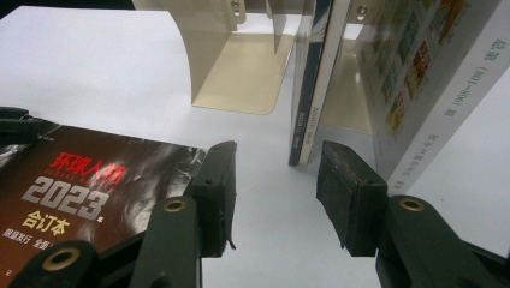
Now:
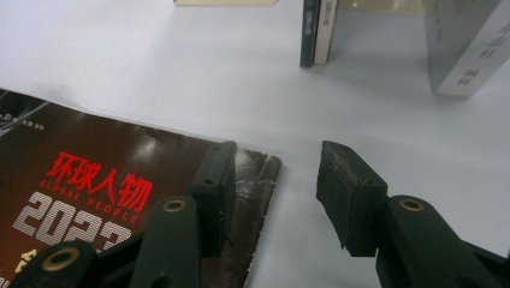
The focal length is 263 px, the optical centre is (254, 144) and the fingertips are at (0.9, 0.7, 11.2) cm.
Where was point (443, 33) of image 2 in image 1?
[383, 152]
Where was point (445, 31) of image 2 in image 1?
[384, 151]
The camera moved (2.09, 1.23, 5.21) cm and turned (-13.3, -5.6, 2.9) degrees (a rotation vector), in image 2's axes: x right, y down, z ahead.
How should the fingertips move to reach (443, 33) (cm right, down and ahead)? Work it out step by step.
Match in image 1: (383, 152)
Lens distortion: small
With the camera's turn undone = (383, 152) rotated by (13.3, 5.6, -2.9) degrees = (419, 81)
Parallax in y = 81 − 33 = 48 px
Pixels from centre = 81 − 144 = -63 px
Depth = (focal length × move down − pixels from centre × move ahead) ÷ parallax = (263 × 1.23 − (-63) × 5.21) ÷ 48 = (323.49 − (-328.23)) ÷ 48 = 651.72 ÷ 48 = 13.6 cm
Right of the camera ≈ 9.9 cm
Down from the camera ≈ -5.9 cm
Offset = (right, down, depth) − fingertips = (9.9, -5.9, 13.6) − (0.9, 0.7, 11.2) = (9.0, -6.6, 2.4) cm
Would the fingertips close on that exact spot? no
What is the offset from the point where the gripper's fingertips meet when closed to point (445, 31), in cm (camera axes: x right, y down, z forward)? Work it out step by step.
Match in image 1: (384, 151)
Lens distortion: small
With the camera's turn undone = (384, 151) rotated by (13.3, 5.6, -2.9) degrees = (420, 80)
Parallax in y = 80 − 31 = 49 px
Pixels from centre = 80 − 144 = -64 px
Depth = (focal length × move down − pixels from centre × move ahead) ÷ parallax = (263 × 1.23 − (-64) × 5.21) ÷ 49 = (323.49 − (-333.44)) ÷ 49 = 656.93 ÷ 49 = 13.4 cm
Right of the camera = (x − centre x) × depth ÷ focal length = (445 − 254) × 13.4 ÷ 263 = 9.7 cm
Down from the camera = (y − centre y) × depth ÷ focal length = (31 − 144) × 13.4 ÷ 263 = -5.8 cm
Offset = (right, down, depth) − fingertips = (9.7, -5.8, 13.4) − (0.9, 0.7, 11.2) = (8.8, -6.5, 2.2) cm
Would the fingertips close on that exact spot? no
